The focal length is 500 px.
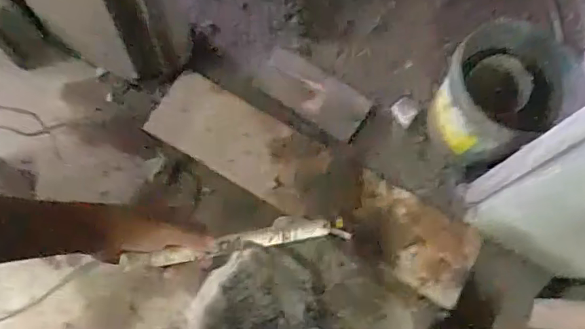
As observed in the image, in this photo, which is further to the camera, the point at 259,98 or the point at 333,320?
the point at 259,98

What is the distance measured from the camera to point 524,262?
146.5cm

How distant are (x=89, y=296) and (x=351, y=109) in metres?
0.960

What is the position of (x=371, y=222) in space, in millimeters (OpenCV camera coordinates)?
(226, 166, 1439)

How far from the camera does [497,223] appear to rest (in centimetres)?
136.2

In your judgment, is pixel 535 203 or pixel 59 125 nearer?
pixel 535 203

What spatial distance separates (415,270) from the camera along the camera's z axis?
1.407 metres

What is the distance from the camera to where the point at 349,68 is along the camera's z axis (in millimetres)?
1636

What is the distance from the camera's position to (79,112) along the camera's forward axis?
1.522 m

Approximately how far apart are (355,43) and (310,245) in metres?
0.941

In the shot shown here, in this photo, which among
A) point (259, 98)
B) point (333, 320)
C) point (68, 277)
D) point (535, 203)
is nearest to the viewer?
point (333, 320)

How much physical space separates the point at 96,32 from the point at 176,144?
0.378 metres

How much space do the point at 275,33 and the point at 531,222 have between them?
97.5cm

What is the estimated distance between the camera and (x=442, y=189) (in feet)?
4.993

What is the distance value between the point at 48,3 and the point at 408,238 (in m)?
1.153

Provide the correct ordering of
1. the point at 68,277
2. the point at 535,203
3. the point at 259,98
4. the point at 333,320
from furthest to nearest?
the point at 259,98
the point at 68,277
the point at 535,203
the point at 333,320

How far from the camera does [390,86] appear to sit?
1.629m

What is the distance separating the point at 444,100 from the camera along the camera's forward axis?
141.1cm

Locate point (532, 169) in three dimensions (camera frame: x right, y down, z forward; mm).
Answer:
(524, 11, 1097)

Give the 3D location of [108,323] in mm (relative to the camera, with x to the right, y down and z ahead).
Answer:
(-506, 439, 1387)

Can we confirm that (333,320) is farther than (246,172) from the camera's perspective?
No

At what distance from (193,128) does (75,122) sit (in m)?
0.351

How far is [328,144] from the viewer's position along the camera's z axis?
5.050 feet
